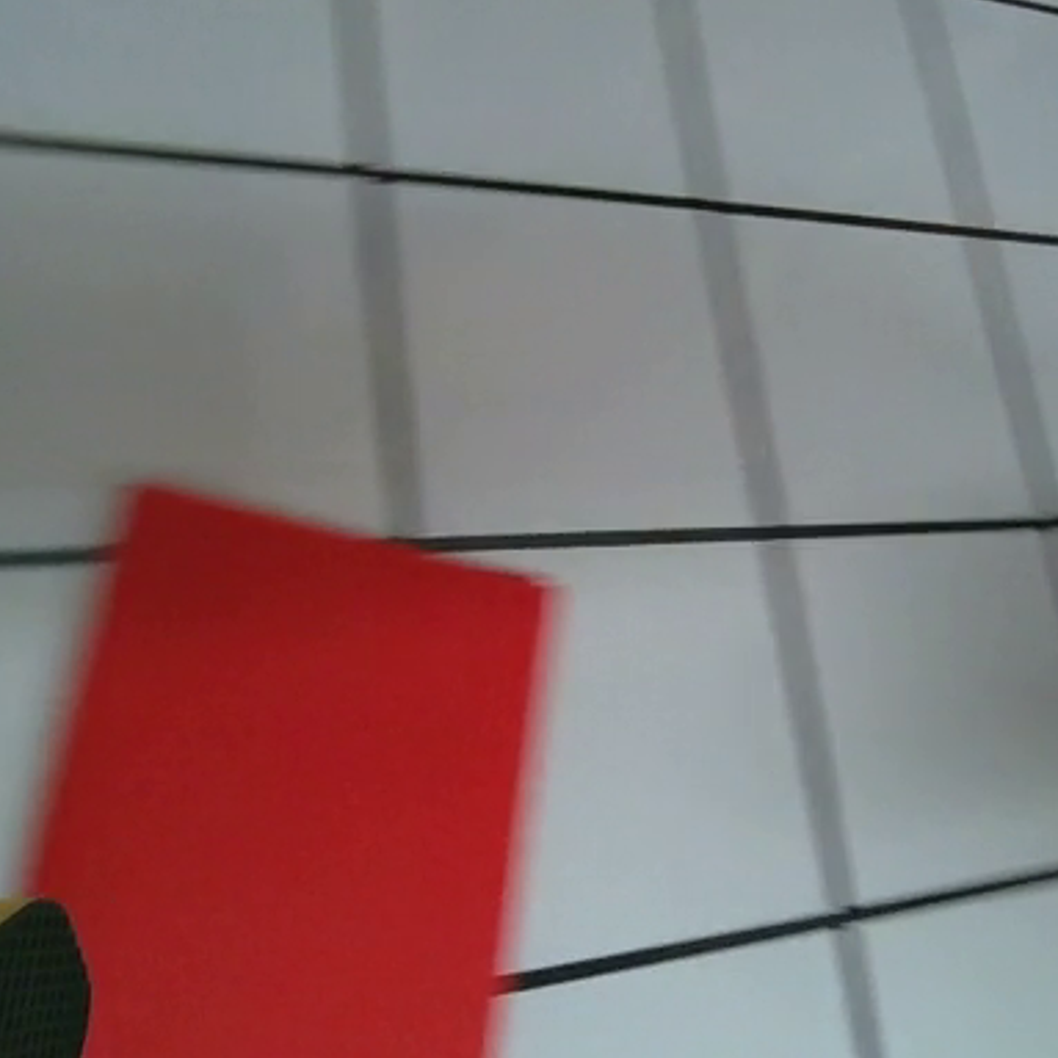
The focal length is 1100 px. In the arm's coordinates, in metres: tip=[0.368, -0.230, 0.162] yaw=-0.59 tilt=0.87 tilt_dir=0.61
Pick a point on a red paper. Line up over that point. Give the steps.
Red paper: at (274, 852)
Spot straight below the gripper: (317, 942)
Offset right in the picture ≈ -0.010 m
Offset up in the picture ≈ 0.019 m
Picture right, in the arm's axes = (cos(yaw), sin(yaw)) = (cos(-0.59), sin(-0.59)) = (0.831, -0.556)
Picture up, in the arm's axes = (-sin(yaw), cos(yaw)) = (0.556, 0.831)
Move = offset right × picture right + offset up × picture up = -0.010 × (0.831, -0.556) + 0.019 × (0.556, 0.831) = (0.002, 0.021) m
New position = tip + move = (0.368, -0.230) + (0.002, 0.021) = (0.370, -0.209) m
Length of the move = √(0.002² + 0.021²) = 0.021 m
Lined up before moving (within 0.02 m)? 0.021 ≥ 0.02, so no
